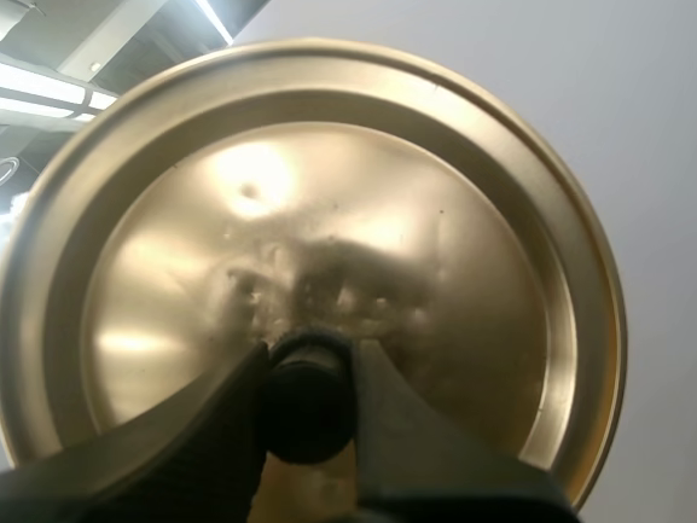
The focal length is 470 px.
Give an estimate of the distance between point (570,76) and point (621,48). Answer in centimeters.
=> I get 4.8cm.
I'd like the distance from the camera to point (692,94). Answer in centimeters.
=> That's 39.4cm.
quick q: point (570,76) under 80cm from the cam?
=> Yes.
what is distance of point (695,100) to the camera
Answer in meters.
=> Approximately 0.396m.
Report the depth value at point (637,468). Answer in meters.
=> Point (637,468) sits about 0.483m away.
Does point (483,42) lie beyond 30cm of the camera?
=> Yes.
